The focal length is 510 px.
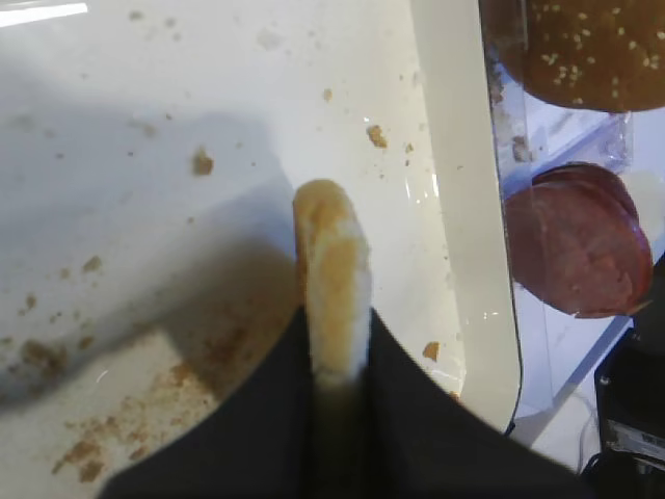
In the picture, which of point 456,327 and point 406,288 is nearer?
point 406,288

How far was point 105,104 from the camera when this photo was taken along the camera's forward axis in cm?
12.5

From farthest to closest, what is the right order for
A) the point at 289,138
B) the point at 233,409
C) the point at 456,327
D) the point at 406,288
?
the point at 456,327 → the point at 406,288 → the point at 289,138 → the point at 233,409

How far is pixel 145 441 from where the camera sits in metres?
0.143

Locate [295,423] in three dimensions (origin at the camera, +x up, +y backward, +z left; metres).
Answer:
(-0.028, -0.071, 0.005)

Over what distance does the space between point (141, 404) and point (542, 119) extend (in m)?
0.249

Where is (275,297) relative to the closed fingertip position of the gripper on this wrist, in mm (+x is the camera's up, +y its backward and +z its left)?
(4, -46, 20)

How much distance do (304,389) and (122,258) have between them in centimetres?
7.3

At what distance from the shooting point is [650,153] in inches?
15.32

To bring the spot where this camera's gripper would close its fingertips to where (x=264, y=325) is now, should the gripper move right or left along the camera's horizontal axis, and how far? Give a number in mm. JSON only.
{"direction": "left", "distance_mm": 24}

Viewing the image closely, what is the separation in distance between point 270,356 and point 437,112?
14.4 cm

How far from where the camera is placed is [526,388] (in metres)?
0.250

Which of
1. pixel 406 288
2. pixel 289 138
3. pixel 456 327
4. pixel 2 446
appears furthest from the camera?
pixel 456 327

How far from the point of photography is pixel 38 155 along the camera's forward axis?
11.7cm

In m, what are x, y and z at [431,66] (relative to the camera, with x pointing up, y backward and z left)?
(0.062, -0.200, -0.038)

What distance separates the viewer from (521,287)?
23.4 centimetres

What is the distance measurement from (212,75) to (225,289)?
6.2cm

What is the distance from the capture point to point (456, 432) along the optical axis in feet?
0.220

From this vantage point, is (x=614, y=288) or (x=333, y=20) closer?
(x=333, y=20)

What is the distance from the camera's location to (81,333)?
12.8 centimetres

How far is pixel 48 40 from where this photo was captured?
0.379 ft

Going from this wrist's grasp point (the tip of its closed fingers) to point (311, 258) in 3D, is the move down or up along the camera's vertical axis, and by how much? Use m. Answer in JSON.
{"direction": "up", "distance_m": 0.022}

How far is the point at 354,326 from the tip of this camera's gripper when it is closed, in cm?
3.3

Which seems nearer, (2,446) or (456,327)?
(2,446)

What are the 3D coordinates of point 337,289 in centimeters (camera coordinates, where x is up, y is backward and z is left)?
(-1.1, -9.0, -0.1)

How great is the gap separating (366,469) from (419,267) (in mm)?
135

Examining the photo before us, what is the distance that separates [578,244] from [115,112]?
0.188 m
